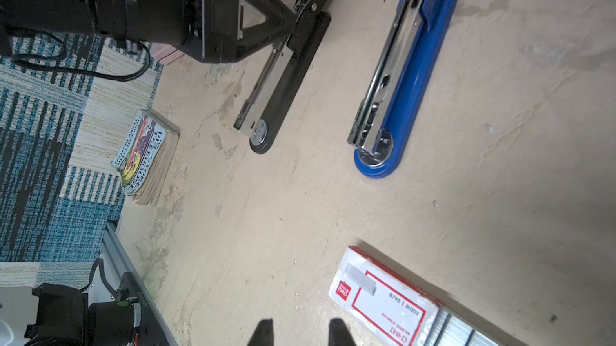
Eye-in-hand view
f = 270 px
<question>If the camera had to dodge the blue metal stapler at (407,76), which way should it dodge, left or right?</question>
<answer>left</answer>
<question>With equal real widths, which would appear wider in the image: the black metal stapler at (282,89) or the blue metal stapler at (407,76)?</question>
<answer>the blue metal stapler</answer>
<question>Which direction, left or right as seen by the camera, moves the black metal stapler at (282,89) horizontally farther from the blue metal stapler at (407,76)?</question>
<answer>left</answer>
